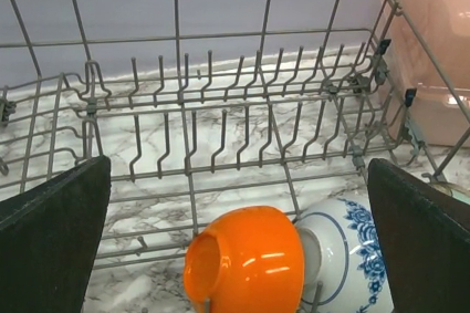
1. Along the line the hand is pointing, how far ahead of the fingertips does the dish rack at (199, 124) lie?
Looks like 277 millimeters.
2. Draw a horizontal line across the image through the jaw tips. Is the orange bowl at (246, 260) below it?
Yes.
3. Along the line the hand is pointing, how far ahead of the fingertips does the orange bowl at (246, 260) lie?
Looks like 43 millimeters.
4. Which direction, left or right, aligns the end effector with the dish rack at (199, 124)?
The dish rack at (199, 124)? left.
